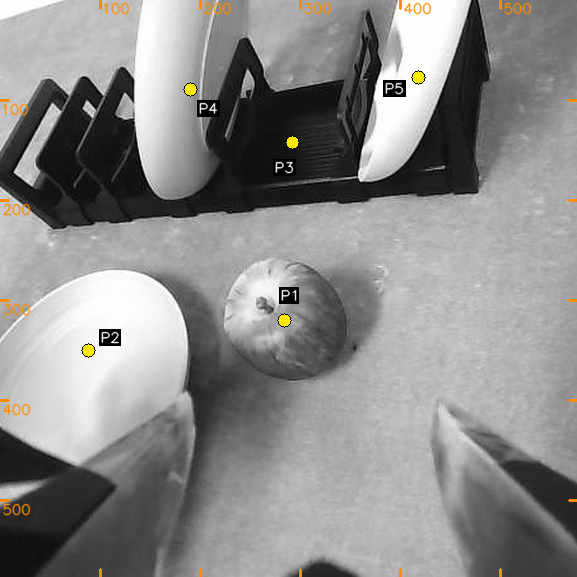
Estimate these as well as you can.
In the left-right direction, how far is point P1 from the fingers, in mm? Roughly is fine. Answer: left by 15mm
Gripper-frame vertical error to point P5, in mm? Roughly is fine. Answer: up by 74mm
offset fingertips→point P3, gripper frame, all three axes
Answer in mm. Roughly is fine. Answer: left by 16mm / up by 26mm / forward by 373mm
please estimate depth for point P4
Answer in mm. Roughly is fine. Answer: around 354mm
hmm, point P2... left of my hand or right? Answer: left
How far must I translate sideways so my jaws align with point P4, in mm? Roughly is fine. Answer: left by 75mm
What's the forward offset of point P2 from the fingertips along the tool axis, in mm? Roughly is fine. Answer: around 295mm
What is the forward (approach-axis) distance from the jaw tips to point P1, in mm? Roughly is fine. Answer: around 179mm
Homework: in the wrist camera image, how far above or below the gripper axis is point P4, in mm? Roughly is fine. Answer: up by 67mm
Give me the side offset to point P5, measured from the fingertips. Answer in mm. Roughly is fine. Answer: right by 52mm
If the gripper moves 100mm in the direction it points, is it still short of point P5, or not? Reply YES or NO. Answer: YES
